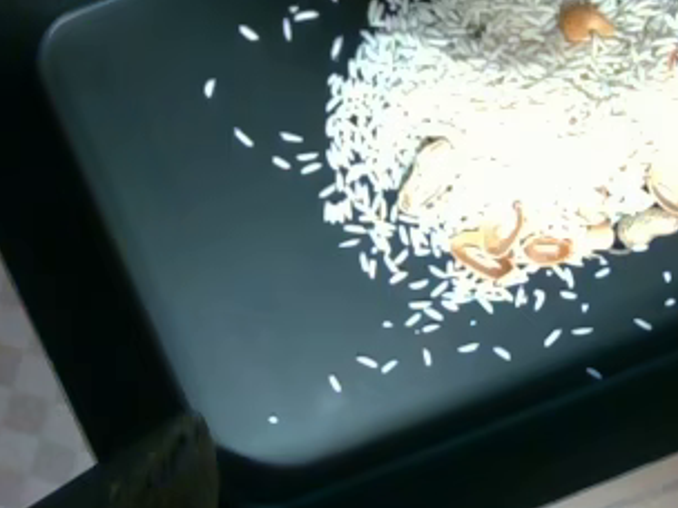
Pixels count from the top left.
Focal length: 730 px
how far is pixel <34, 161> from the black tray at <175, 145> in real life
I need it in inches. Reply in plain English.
Somewhere around 1.5 inches.
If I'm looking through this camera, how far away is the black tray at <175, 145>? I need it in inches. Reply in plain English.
9.0 inches.
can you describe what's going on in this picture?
a dark tray with rounded corners holds a heap of white grains, with some brownish and tan pieces mixed in. loose grains are scattered around the heap, and the brightest part of it is washed out by light. a bit of a pale checkered surface shows at the lower left.
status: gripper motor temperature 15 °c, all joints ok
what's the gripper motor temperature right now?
the gripper motor is at 15 °c.
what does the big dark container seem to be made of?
probably plastic or coated metal
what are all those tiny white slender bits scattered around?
looks like grains of rice
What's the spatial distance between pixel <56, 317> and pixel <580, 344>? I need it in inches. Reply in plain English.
~6.0 inches
